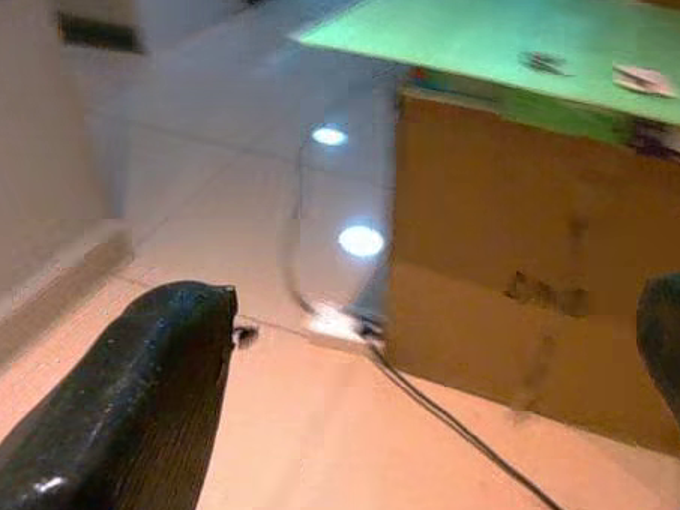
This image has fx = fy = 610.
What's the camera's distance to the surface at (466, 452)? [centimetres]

87.5

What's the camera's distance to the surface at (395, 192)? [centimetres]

74.8

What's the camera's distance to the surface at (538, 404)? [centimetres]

89.7

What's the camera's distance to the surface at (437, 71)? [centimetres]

56.8

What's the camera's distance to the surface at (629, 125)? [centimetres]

51.5

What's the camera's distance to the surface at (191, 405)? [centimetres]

8.3

